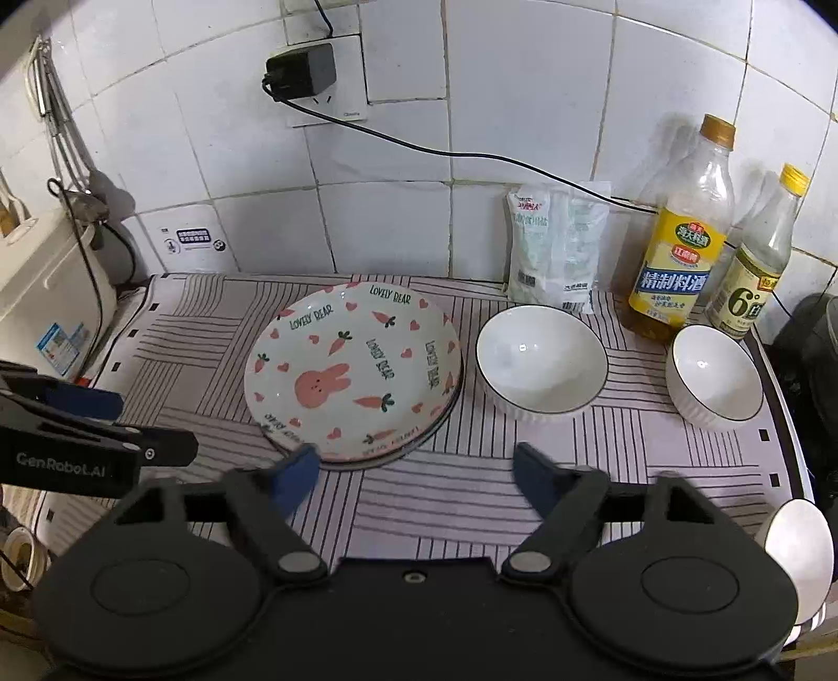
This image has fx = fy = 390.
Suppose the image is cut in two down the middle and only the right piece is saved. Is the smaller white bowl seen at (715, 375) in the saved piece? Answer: Yes.
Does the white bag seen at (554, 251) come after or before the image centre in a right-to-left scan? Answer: Before.
